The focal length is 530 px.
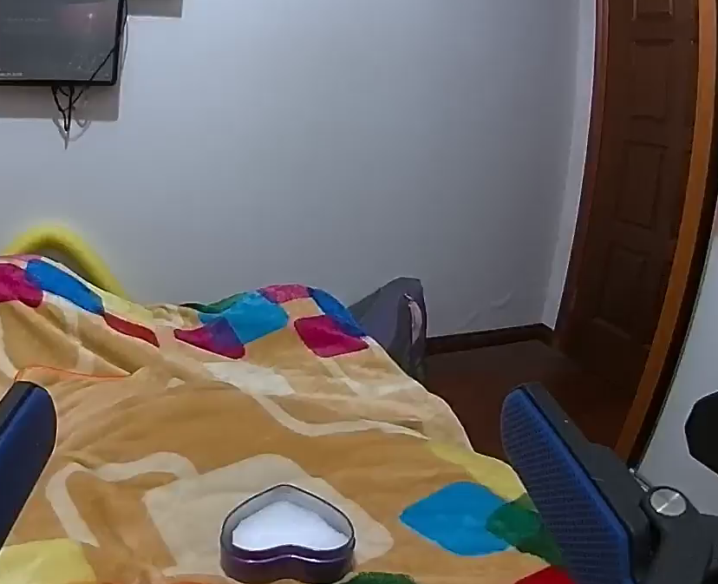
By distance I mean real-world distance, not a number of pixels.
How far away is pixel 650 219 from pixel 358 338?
1.503 meters

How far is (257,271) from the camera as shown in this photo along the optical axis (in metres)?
1.752

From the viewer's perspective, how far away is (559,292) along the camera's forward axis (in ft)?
7.782

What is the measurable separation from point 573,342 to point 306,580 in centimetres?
218.8

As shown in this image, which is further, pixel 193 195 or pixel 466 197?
pixel 466 197

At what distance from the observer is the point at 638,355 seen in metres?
1.936

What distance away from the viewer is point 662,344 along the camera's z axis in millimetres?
1190

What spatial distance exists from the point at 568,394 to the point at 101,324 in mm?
1799

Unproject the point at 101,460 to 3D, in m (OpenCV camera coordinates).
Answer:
(-0.235, 0.164, 0.442)

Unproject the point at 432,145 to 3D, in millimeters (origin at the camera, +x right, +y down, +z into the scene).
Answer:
(276, -527, 1889)

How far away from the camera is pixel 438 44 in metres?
1.767

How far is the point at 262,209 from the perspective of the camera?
1687 mm

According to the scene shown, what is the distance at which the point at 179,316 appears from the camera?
3.268 feet

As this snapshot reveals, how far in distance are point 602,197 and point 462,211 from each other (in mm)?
653

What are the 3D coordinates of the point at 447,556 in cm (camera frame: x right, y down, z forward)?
(7.9, 21.7, 39.8)

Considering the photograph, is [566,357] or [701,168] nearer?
[701,168]

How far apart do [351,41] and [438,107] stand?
0.414 m

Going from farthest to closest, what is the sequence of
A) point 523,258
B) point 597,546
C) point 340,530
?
1. point 523,258
2. point 340,530
3. point 597,546

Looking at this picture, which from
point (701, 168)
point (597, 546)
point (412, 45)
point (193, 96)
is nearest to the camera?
point (597, 546)

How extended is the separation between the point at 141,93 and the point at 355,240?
0.880 metres

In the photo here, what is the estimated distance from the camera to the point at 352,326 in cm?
99.4

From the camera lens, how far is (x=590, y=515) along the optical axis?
3.29 inches

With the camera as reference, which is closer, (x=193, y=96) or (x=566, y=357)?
(x=193, y=96)
